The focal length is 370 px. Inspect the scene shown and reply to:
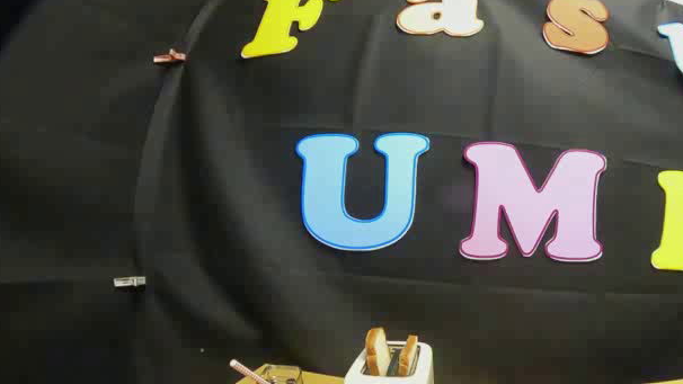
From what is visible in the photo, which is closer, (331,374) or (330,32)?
(331,374)

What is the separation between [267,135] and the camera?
91.8 centimetres

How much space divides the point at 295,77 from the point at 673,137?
40.20 inches

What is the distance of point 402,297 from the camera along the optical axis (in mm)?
785

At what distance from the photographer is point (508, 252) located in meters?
0.74

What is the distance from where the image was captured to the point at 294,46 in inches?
37.33

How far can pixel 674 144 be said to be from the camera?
0.68m

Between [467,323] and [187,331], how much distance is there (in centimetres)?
76.1

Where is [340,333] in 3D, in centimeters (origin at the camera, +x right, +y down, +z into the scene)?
(-2.0, 37.0, 80.9)

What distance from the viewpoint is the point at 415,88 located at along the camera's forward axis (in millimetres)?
848

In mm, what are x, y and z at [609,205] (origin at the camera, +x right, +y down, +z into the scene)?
(620, 19, 703)

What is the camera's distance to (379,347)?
1.736 ft

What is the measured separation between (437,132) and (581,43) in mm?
506

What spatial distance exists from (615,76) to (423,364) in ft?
3.06

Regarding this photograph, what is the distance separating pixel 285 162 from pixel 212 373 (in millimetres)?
672

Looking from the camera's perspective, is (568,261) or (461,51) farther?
(461,51)

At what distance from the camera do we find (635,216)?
68.3 centimetres

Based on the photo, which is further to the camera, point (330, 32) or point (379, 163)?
point (330, 32)

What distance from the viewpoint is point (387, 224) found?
32.05 inches

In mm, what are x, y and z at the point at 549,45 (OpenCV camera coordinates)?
(489, -469, 794)

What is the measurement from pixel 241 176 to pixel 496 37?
744mm
